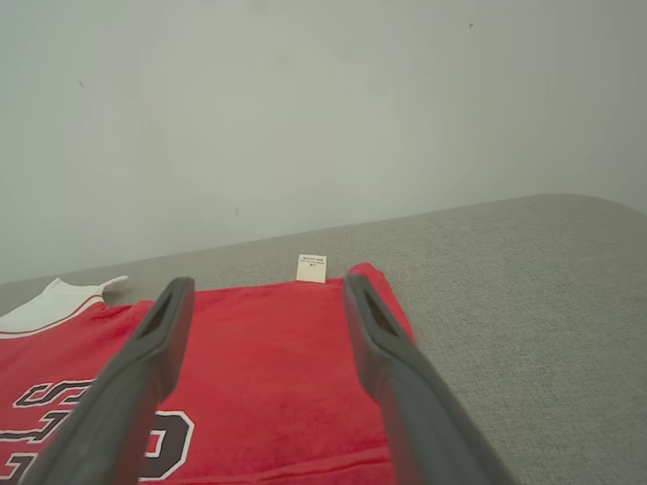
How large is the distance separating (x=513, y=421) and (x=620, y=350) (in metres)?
0.092

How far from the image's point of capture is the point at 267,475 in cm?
18.1

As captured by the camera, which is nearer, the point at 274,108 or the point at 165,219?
the point at 274,108

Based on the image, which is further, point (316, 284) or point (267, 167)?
point (267, 167)

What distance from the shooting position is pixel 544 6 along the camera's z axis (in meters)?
0.544

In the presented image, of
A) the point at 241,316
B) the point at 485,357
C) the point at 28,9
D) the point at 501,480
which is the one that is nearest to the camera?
the point at 501,480

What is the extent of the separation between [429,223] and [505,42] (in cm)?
30.6

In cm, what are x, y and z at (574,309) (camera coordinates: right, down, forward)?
(17.6, 4.8, 27.3)

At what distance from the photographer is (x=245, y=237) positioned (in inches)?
25.70

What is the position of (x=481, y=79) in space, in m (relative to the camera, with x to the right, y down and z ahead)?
(0.224, -0.232, 0.573)

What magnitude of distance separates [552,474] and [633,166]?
62.7 centimetres

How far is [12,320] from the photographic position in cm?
35.1

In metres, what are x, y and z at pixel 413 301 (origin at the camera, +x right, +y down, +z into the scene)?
(0.072, 0.047, 0.301)

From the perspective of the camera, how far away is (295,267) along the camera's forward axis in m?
0.383

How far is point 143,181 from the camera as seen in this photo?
607 millimetres

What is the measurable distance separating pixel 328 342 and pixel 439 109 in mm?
452

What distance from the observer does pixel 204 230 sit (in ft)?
2.113

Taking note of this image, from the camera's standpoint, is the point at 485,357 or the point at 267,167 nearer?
the point at 485,357

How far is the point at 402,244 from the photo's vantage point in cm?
39.7

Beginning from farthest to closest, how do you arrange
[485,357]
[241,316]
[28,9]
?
1. [28,9]
2. [241,316]
3. [485,357]

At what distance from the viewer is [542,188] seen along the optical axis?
63.5cm

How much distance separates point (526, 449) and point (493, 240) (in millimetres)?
231

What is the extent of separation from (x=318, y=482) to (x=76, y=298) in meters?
0.343
